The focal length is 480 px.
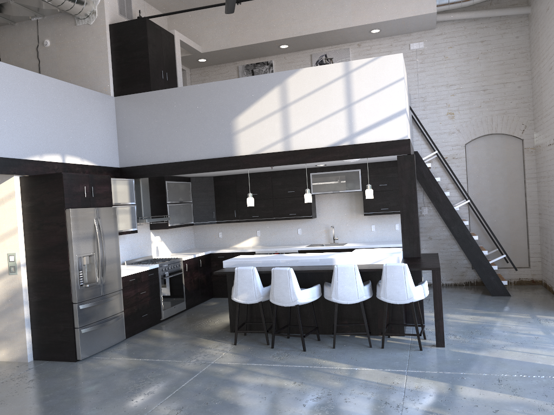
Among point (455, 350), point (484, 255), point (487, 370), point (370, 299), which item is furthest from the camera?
point (484, 255)

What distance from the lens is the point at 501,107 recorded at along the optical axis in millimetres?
8282

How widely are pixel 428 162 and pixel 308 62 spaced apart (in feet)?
9.82

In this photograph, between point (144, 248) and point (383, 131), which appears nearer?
point (383, 131)

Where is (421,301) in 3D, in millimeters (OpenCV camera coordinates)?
(1863, 1120, 6176)

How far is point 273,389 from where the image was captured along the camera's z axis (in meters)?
4.32

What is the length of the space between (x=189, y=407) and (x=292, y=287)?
1807mm

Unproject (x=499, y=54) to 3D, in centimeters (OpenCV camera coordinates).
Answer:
(382, -276, 826)

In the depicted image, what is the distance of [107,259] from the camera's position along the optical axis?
6030 millimetres

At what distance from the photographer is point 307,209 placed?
28.4 feet

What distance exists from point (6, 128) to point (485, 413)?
5.62m

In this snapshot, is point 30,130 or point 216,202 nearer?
point 30,130

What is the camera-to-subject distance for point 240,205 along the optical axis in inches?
356

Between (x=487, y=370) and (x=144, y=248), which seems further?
(x=144, y=248)

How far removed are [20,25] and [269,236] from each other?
557 cm

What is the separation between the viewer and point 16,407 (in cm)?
428

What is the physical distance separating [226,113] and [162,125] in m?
1.05

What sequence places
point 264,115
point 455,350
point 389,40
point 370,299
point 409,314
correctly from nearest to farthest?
point 455,350 → point 370,299 → point 409,314 → point 264,115 → point 389,40

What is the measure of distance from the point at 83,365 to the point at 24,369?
2.15 ft

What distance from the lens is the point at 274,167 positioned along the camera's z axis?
317 inches

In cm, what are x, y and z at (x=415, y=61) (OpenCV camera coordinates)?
(250, -278, 868)

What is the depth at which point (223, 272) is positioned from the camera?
234 inches

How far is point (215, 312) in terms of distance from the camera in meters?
7.68
